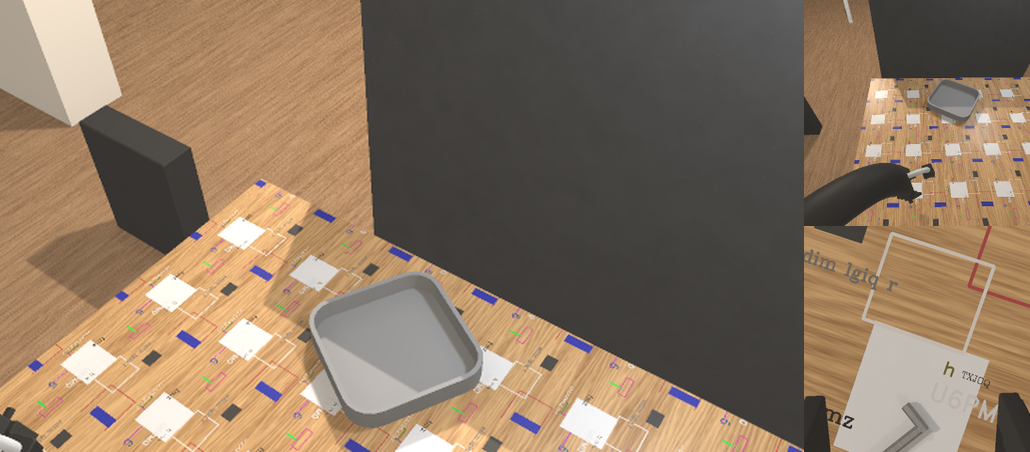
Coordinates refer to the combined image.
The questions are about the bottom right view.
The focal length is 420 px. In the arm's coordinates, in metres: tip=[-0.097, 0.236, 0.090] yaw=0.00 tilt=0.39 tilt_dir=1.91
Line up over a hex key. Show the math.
Hex key: pixel (912, 432)
Spot straight below the gripper: (931, 396)
Gap right in the picture ≈ -0.008 m
Gap up in the picture ≈ -0.016 m
Picture right, in the arm's axes = (cos(yaw), sin(yaw)) = (cos(0.00), sin(0.00)) = (1.000, 0.000)
Picture up, in the arm's axes = (-sin(yaw), cos(yaw)) = (0.000, 1.000)
Move = gap right × picture right + gap up × picture up = -0.008 × (1.000, 0.000) + (-0.016) × (0.000, 1.000) = (-0.008, -0.016) m
Goal = tip + move = (-0.097, 0.236) + (-0.008, -0.016) = (-0.105, 0.220) m
Distance to move = √((-0.008)² + (-0.016)²) = 0.018 m
Lined up before the move (within 0.02 m)? 0.018 < 0.02, so yes
